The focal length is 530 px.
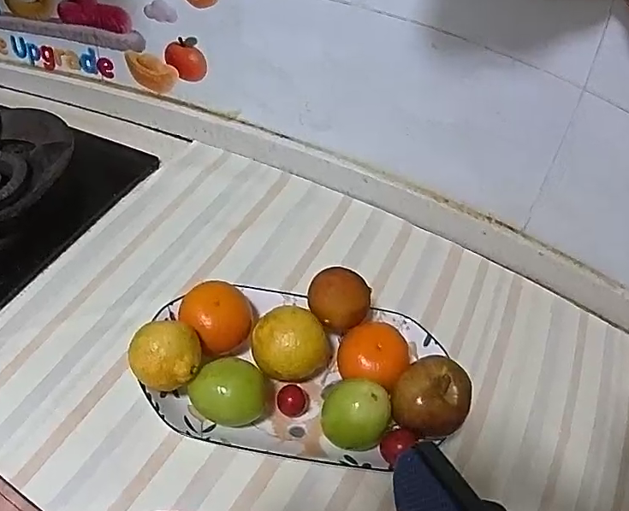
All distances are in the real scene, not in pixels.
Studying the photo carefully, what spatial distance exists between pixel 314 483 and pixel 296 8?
0.455 meters

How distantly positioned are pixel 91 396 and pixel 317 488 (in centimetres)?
21.0

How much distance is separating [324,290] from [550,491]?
283 mm

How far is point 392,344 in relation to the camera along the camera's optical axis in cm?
43.2

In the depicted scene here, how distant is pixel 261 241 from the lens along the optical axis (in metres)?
0.570

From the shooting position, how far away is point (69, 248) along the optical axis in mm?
527

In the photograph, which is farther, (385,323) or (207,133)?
(207,133)

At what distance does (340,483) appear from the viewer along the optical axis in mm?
399

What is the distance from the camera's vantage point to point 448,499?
0.312ft

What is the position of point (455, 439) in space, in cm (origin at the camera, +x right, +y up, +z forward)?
(13.3, -15.9, 44.1)

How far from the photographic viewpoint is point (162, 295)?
0.501 meters

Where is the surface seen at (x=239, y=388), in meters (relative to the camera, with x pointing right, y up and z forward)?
(-0.055, -0.101, 0.386)

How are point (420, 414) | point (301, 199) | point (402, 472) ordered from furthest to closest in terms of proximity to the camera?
point (301, 199)
point (420, 414)
point (402, 472)

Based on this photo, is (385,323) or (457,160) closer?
(385,323)

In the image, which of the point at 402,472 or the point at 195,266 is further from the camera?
the point at 195,266

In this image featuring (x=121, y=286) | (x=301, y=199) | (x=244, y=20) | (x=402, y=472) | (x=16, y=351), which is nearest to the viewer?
(x=402, y=472)

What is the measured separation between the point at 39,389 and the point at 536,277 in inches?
21.41

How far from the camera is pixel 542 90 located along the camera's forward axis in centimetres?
46.0

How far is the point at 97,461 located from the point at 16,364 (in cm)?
13.0

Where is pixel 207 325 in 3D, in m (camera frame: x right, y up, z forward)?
(-0.087, -0.058, 0.423)

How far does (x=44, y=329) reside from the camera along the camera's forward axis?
0.452 m

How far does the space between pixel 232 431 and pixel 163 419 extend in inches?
2.25

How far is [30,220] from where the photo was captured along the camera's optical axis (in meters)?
0.542
